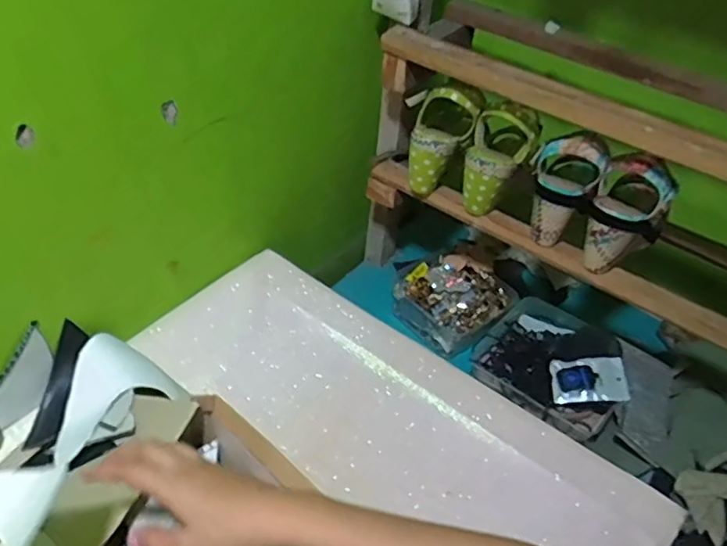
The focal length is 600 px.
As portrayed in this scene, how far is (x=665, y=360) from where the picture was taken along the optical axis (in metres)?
0.889

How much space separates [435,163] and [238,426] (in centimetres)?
42.2

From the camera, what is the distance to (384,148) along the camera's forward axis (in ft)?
3.071

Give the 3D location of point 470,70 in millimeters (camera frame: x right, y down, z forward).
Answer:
(126, -239, 701)

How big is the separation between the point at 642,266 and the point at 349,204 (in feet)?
1.580

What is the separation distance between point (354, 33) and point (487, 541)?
659mm

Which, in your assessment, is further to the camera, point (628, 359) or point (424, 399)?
point (628, 359)

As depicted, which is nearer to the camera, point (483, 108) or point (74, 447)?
point (74, 447)

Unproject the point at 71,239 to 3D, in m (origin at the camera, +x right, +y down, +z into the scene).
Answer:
(-0.288, -0.033, 0.587)

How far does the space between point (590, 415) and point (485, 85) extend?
1.495 ft

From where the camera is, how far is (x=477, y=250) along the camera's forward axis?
45.54 inches

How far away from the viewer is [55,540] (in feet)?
1.672

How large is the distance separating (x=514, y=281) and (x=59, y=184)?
80.5 centimetres

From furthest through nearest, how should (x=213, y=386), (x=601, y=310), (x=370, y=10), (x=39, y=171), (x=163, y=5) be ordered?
(x=601, y=310)
(x=370, y=10)
(x=213, y=386)
(x=163, y=5)
(x=39, y=171)

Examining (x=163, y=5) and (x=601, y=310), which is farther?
(x=601, y=310)

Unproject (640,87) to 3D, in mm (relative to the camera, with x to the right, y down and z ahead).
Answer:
(350, -235, 753)

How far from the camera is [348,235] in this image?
1.026 m

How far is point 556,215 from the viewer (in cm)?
71.7

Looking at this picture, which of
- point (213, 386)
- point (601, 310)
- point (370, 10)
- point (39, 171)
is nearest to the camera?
point (39, 171)

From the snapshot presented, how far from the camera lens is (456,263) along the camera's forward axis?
38.89 inches

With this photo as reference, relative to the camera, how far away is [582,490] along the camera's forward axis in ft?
2.092

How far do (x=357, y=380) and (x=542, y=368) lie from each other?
0.286 m

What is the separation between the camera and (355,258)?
1069mm
